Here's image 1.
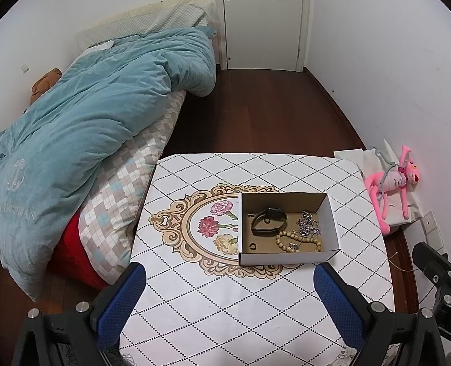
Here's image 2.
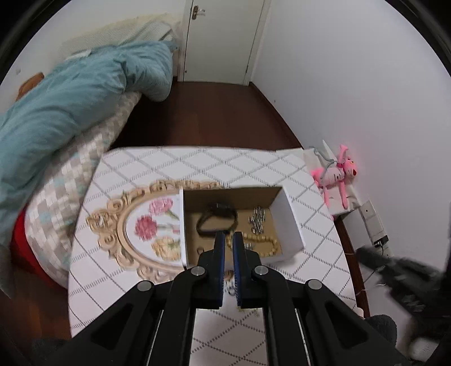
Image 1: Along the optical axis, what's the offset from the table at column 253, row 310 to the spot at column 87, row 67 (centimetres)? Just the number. 84.4
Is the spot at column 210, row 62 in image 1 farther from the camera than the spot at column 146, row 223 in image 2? Yes
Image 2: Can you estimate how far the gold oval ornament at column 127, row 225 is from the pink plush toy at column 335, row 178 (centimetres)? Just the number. 87.0
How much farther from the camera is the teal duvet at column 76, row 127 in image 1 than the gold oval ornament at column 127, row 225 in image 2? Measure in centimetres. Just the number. 11.2
